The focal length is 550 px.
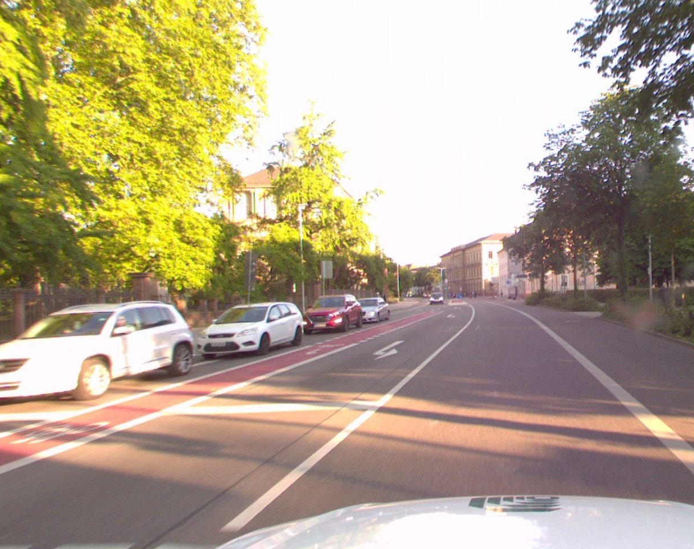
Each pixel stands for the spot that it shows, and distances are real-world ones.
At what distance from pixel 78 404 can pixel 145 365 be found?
189 centimetres

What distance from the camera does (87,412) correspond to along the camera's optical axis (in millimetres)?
9636

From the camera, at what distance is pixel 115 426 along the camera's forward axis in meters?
8.12

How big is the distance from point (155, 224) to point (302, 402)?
79.2ft

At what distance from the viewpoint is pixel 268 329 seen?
683 inches

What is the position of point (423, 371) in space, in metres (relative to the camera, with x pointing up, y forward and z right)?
(-1.84, 10.57, 1.50)

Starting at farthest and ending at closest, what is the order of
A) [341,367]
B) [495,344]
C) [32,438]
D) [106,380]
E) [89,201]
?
[89,201], [495,344], [341,367], [106,380], [32,438]

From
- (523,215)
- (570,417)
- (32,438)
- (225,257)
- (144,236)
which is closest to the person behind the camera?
(570,417)

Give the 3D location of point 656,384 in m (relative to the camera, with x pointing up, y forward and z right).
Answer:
(-1.75, 7.82, 4.87)

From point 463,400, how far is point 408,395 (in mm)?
947

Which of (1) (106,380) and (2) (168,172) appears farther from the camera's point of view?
(2) (168,172)

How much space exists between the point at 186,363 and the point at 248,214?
52125 millimetres

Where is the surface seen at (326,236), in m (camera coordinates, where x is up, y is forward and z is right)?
(4.20, 66.02, -1.61)

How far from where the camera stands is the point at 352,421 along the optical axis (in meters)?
6.79

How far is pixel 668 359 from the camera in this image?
10570 mm

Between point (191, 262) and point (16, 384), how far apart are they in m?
19.8

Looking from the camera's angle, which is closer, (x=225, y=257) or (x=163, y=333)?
(x=163, y=333)

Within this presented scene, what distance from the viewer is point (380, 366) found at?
472 inches

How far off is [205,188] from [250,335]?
50.3 m

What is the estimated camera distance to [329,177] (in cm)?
6118

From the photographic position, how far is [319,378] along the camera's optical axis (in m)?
10.9

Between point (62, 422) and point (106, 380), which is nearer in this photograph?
point (62, 422)

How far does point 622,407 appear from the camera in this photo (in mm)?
6405
